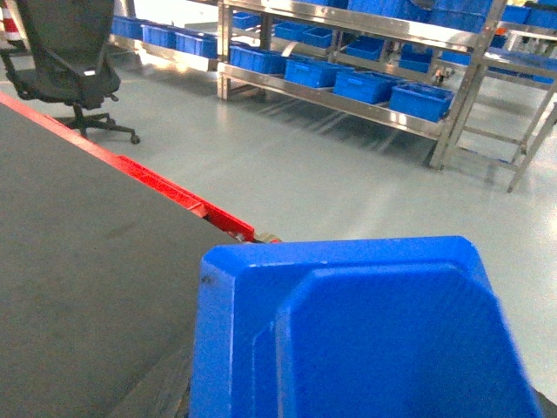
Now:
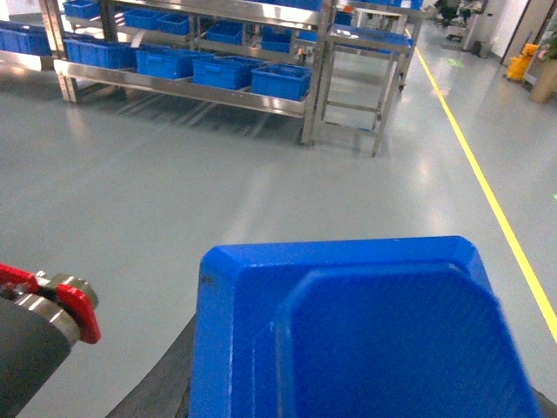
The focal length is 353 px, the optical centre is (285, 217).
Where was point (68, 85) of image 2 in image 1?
[223, 85]
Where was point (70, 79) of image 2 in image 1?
[227, 80]
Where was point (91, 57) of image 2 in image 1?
[249, 62]
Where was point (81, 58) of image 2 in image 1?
[240, 63]
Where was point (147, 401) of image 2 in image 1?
on the gripper
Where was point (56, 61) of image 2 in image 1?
[219, 63]
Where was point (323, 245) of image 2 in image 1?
on the gripper
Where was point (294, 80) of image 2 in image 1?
[435, 101]
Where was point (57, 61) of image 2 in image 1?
[220, 63]
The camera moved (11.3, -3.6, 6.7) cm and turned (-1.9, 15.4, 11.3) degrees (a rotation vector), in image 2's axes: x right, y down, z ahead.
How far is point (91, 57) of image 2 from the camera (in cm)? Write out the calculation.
In image 1: (249, 62)
Lens distortion: small
Without the rotation = (249, 62) rotated by (1.9, -15.4, -11.3) degrees = (112, 56)
Disparity in x = 112 - 91 = 21 px
Pixels from centre = 112 - 285 = -173 px
Depth = (focal length * move right - pixels from centre * move ahead) / disparity = (353 * 11.3 - (-173) * 6.7) / 21 = (3988.9 - (-1159.1)) / 21 = 5148 / 21 = 245.1 cm
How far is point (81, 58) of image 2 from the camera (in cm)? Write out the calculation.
In image 1: (240, 63)
Lens distortion: small
Without the rotation = (240, 63) rotated by (1.9, -15.4, -11.3) degrees = (102, 58)
Disparity in x = 102 - 81 = 21 px
Pixels from centre = 102 - 285 = -183 px
Depth = (focal length * move right - pixels from centre * move ahead) / disparity = (353 * 11.3 - (-183) * 6.7) / 21 = (3988.9 - (-1226.1)) / 21 = 5215 / 21 = 248.3 cm
